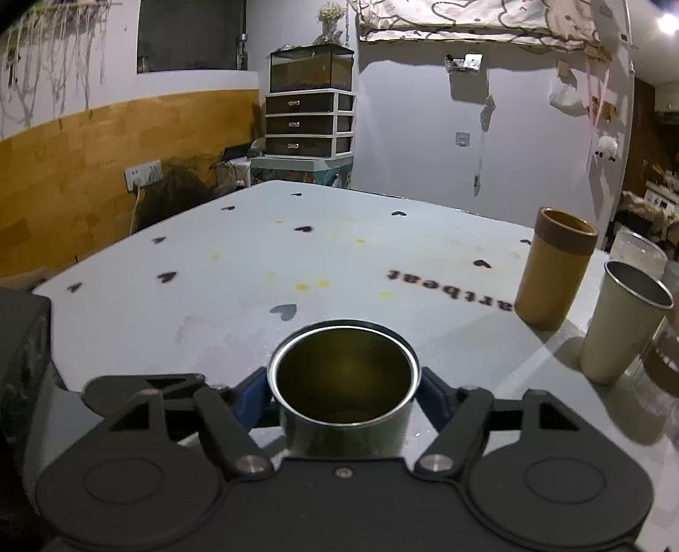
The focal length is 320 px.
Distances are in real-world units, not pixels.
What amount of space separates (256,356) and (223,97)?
1.379 meters

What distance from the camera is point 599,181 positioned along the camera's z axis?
82.9 cm

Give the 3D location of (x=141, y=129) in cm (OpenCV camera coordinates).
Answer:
(-75.7, -61.0, 86.9)

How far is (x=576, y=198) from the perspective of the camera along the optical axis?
906 mm

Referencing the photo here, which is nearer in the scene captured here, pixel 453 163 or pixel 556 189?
pixel 556 189

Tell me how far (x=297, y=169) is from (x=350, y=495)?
3.921 ft

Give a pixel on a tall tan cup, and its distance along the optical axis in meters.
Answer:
[552,272], 0.264 meters

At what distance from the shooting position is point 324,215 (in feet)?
1.849

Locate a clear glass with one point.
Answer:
(637, 251)

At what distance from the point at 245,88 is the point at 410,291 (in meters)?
1.436

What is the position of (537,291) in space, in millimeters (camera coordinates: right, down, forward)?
(199, -3, 287)

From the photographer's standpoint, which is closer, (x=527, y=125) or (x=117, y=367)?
(x=117, y=367)

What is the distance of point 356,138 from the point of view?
123.5cm

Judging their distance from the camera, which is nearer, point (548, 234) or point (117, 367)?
point (117, 367)

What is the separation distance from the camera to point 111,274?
1.228 ft

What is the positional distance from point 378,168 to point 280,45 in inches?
31.30

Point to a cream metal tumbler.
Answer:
(624, 323)

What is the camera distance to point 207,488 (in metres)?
0.045

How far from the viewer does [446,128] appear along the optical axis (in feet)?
3.423

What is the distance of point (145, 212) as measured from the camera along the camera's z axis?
0.905 meters
